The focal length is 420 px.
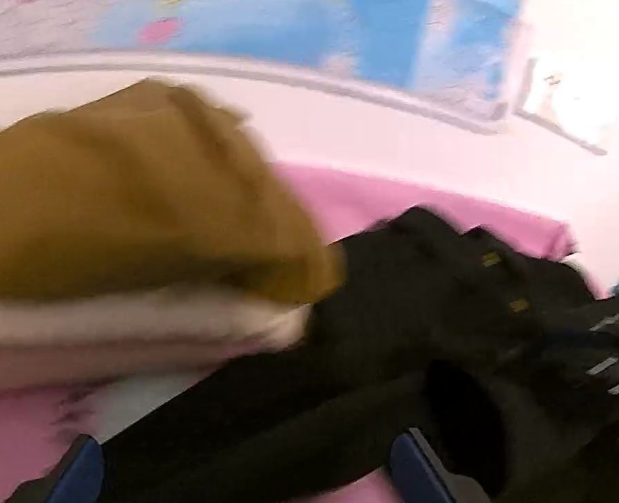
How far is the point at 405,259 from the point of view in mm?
399

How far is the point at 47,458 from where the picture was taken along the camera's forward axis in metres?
0.182

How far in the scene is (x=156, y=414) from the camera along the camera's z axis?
205 millimetres

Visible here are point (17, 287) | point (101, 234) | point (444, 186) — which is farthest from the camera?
point (444, 186)

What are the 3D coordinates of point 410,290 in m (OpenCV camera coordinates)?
(0.087, 0.031, 0.356)

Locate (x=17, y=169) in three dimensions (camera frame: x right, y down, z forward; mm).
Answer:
(-178, -60, 217)

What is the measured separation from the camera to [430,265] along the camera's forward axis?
40.3cm

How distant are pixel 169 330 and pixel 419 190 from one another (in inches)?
15.48

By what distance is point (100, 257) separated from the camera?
19.8 centimetres

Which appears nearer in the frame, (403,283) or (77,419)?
(77,419)

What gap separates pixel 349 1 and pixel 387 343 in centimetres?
33.5

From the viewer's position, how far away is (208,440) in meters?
0.195

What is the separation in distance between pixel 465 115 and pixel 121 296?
1.497ft

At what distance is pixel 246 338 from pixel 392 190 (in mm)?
318

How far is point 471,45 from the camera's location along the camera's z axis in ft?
1.444

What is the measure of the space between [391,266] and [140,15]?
0.332 meters

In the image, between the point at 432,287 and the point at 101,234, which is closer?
the point at 101,234

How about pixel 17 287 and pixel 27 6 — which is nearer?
pixel 17 287

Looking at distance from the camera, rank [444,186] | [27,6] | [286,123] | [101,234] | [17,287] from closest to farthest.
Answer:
[17,287]
[101,234]
[27,6]
[286,123]
[444,186]

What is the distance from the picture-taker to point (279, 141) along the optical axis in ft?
1.470

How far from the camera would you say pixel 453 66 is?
45.1 cm

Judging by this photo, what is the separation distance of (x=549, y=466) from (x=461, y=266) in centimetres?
22.5

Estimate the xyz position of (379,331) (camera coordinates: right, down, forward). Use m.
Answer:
(0.051, 0.056, 0.298)
